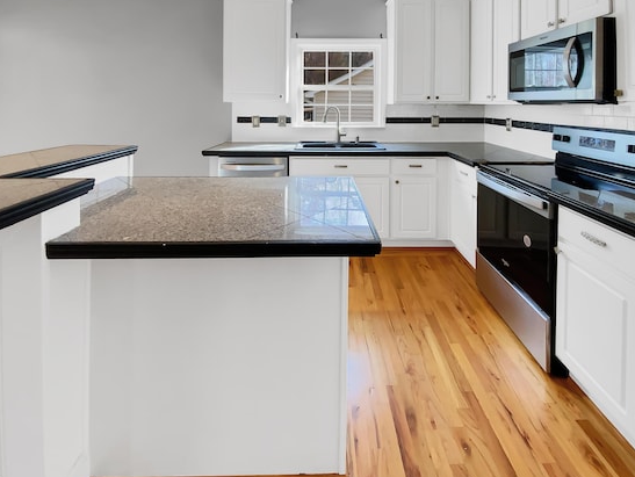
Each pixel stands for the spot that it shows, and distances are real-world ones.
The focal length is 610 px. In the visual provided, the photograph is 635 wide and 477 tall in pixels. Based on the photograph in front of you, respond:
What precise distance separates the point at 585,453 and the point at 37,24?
5595 mm

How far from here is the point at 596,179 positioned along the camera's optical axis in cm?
292

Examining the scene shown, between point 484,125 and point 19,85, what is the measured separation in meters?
4.32

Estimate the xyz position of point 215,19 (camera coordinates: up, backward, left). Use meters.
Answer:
(1.96, -5.44, 0.91)

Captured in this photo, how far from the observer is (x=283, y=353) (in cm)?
187

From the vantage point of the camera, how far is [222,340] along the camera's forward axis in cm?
186

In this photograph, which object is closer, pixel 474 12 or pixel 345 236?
pixel 345 236

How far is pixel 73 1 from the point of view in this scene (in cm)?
551

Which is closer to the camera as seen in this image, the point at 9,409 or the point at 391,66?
the point at 9,409

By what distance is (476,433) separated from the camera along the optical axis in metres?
2.24

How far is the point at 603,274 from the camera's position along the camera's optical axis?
7.12 ft

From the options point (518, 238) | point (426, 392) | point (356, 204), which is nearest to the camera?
point (356, 204)

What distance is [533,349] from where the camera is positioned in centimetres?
289

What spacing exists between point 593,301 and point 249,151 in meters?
3.11

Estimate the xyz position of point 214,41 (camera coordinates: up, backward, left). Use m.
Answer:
(1.77, -5.47, 0.93)

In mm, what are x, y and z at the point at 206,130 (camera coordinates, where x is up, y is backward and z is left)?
(987, -5578, 1017)

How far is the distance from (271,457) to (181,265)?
671 mm

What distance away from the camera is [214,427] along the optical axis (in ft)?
6.25

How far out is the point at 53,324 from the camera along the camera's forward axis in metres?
1.62

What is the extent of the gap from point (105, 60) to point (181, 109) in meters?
0.82

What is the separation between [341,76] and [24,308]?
4.52m

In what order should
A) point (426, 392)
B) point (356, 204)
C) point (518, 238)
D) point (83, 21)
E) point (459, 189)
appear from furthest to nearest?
point (83, 21) → point (459, 189) → point (518, 238) → point (426, 392) → point (356, 204)

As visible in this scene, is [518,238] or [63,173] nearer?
[63,173]
